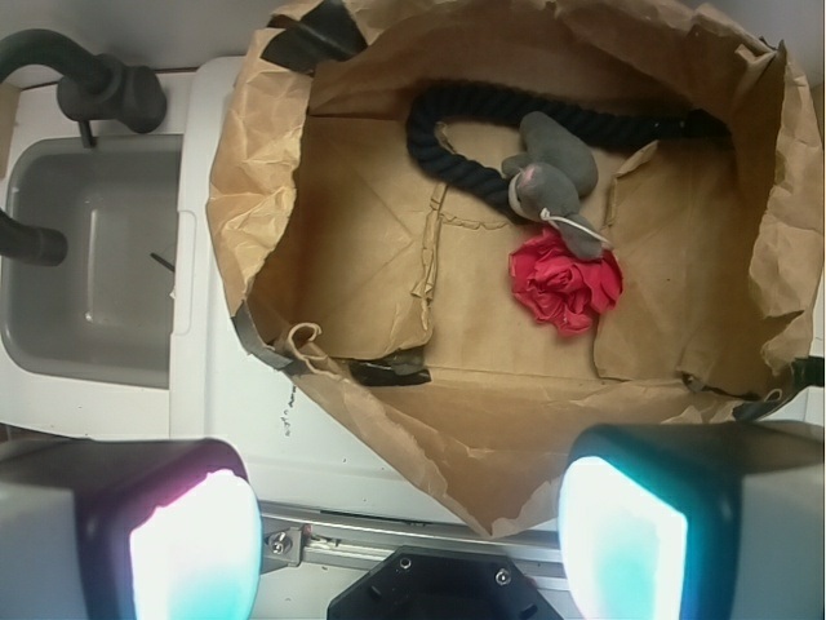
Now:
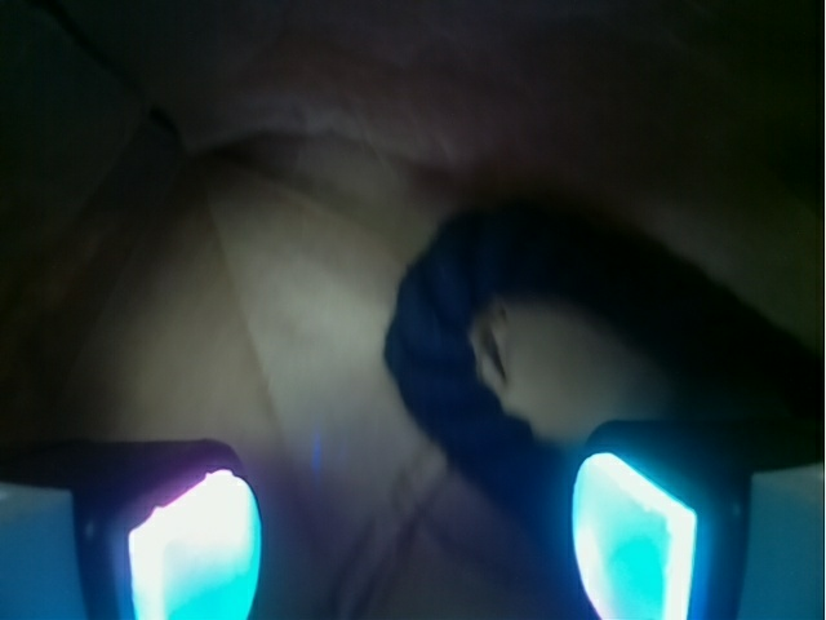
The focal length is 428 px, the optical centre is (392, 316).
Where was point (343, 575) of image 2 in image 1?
[424, 243]
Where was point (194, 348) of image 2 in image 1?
[339, 185]
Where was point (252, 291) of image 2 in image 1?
[351, 156]
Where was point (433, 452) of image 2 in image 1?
[439, 187]
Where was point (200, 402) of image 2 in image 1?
[349, 203]
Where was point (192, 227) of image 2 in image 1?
[320, 143]
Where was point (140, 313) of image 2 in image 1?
[313, 182]
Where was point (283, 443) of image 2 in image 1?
[384, 205]
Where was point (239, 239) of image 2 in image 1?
[339, 140]
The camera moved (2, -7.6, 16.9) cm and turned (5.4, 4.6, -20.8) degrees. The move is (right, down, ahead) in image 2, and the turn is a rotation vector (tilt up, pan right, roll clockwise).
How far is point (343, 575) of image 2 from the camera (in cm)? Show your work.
Match in image 1: (424, 243)
Lens distortion: small
With the camera's turn undone = (424, 243) rotated by (-5.4, -4.6, 20.8) degrees = (406, 293)
Shift in y = 293 - 575 = -282 px
Pixels from centre = 293 - 316 = -23 px
Depth = (focal length * move down - pixels from centre * move ahead) / shift = (428 * (-7.6) - (-23) * 16.9) / (-282) = (-3252.8 - (-388.7)) / (-282) = -2864.1 / (-282) = 10.2 cm
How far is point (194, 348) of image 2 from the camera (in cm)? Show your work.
Match in image 1: (339, 185)
Lens distortion: small
With the camera's turn undone = (339, 185) rotated by (-5.4, -4.6, 20.8) degrees = (349, 210)
Shift in x = 349 - 194 = 155 px
Pixels from centre = 349 - 392 = -43 px
Depth = (focal length * move right - pixels from centre * move ahead) / shift = (428 * 2 - (-43) * 16.9) / 155 = (856 - (-726.7)) / 155 = 1582.7 / 155 = 10.2 cm
